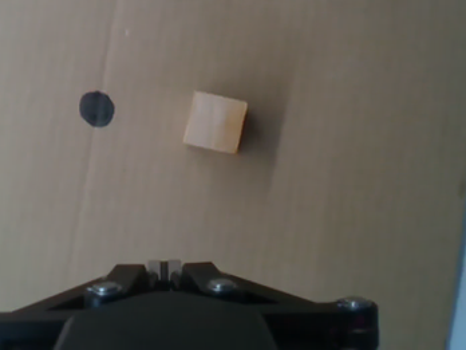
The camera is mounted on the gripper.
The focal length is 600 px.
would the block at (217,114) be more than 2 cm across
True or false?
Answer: True
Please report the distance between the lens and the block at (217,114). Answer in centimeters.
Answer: 35.1
